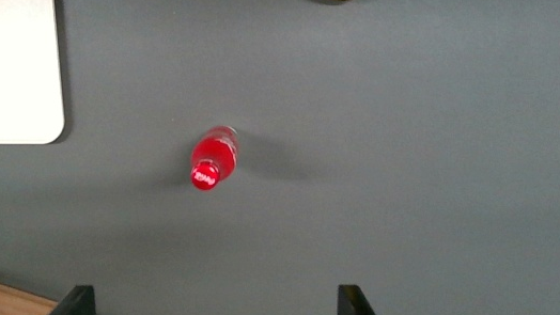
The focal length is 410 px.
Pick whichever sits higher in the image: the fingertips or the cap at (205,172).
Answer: the cap at (205,172)
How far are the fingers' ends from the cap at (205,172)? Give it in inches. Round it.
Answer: 10 inches
